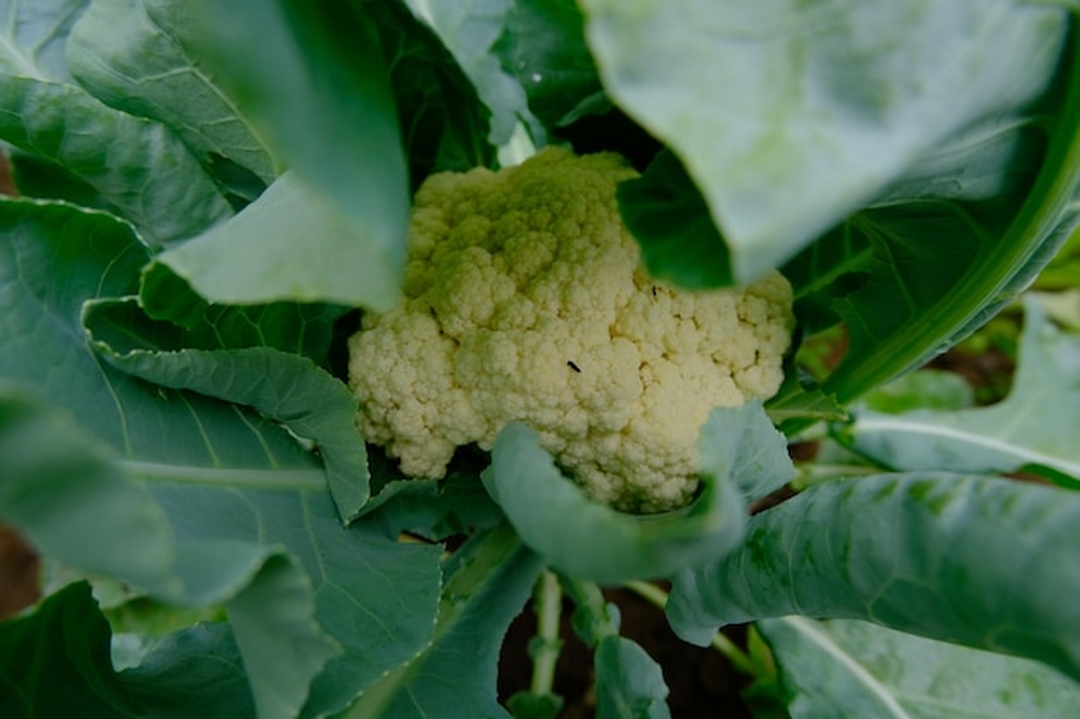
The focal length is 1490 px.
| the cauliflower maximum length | 155 mm |
